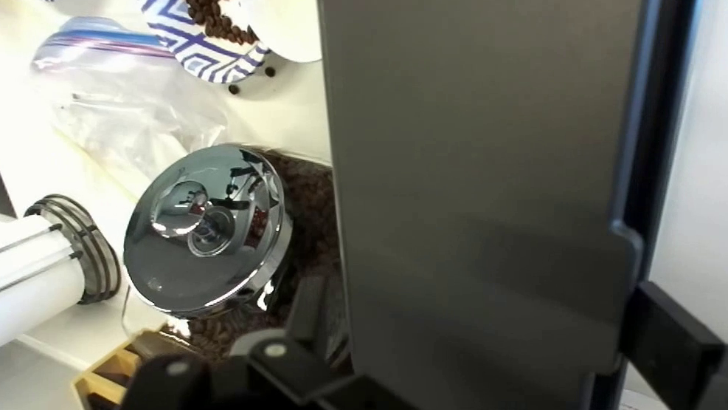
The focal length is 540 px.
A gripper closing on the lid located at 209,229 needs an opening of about 12 centimeters.
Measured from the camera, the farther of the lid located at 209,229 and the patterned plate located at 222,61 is the patterned plate.
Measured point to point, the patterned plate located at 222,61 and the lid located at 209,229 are 19 centimeters apart.
